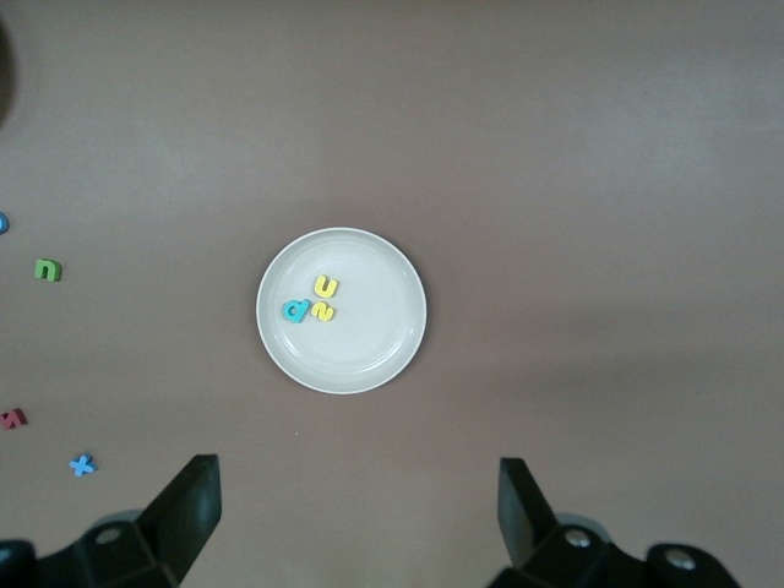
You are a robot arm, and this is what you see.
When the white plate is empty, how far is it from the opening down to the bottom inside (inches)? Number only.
0.7
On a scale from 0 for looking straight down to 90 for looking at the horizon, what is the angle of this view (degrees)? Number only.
9
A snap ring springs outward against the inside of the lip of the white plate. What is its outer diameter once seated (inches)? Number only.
7.3
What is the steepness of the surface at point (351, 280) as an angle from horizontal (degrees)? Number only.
2
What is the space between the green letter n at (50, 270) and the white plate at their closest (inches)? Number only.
9.6
